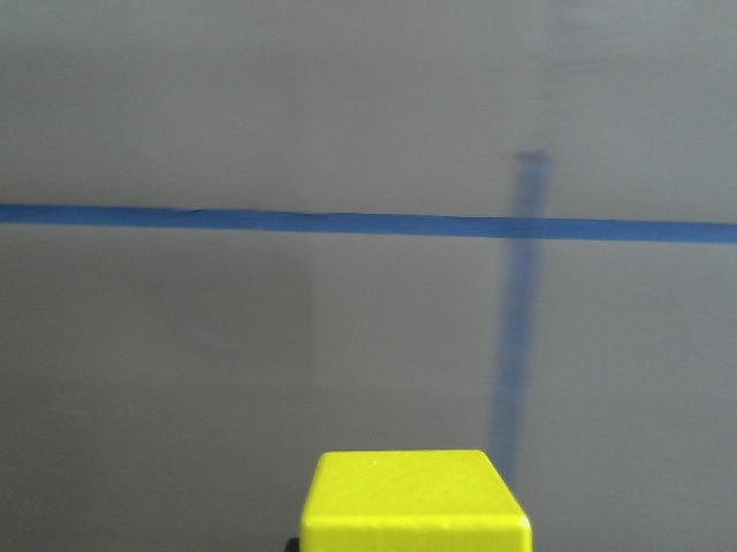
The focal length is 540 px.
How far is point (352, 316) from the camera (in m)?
0.26
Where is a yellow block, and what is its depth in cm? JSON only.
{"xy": [380, 500], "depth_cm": 12.3}
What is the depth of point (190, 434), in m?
0.26
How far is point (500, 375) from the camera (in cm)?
25.5
